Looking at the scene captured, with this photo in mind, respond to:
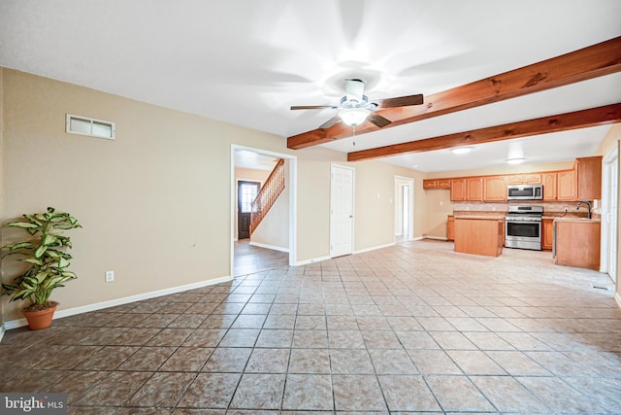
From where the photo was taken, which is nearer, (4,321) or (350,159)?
(4,321)

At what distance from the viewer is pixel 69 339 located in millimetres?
2209

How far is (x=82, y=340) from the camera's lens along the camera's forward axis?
2.20m

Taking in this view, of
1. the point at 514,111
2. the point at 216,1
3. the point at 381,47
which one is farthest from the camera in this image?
the point at 514,111

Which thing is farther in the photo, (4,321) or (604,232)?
(604,232)

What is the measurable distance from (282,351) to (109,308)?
2.23m

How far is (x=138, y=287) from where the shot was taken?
3094 millimetres

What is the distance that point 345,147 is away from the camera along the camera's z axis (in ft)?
17.7

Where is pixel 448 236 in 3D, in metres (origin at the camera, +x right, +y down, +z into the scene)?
(4.86, 1.02, 8.61)

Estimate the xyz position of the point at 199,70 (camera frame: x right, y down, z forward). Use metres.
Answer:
(-1.07, -1.32, 2.37)

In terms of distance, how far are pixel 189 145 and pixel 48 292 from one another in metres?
2.22

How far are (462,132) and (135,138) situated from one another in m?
4.97

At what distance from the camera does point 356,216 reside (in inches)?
249

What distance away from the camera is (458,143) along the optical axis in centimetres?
427

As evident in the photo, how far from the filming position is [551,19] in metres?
1.67

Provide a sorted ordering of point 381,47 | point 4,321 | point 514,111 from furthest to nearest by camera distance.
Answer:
point 514,111, point 4,321, point 381,47

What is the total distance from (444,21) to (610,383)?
277cm

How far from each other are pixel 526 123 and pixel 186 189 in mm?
5055

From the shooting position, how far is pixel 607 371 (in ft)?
5.98

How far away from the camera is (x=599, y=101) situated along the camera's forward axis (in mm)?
2947

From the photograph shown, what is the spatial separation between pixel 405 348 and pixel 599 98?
12.0 feet

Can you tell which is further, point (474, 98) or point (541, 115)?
point (541, 115)

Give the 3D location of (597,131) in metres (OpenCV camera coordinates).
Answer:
(4.83, -1.27, 4.12)
